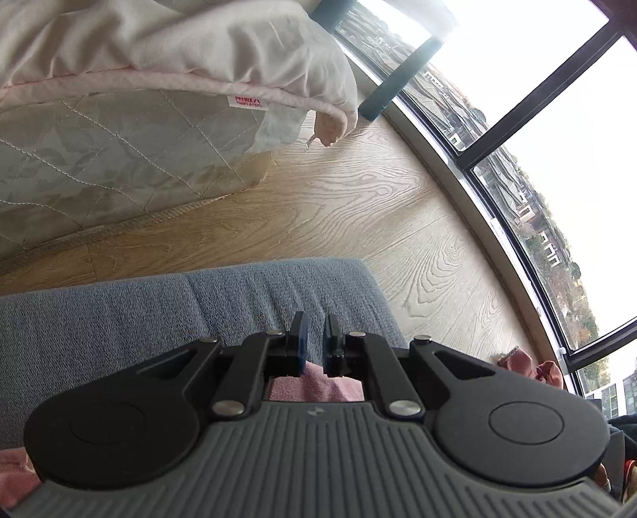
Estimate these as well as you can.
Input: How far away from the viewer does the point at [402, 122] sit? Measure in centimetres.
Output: About 94.4 centimetres
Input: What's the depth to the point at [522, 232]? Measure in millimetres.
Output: About 936 millimetres
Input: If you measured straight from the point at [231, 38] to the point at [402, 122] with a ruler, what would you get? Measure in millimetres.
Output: About 930 millimetres
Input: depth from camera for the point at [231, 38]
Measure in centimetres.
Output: About 14.4 centimetres
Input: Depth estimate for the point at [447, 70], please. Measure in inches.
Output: About 36.5 inches
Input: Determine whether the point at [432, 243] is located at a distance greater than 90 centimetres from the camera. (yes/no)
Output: No
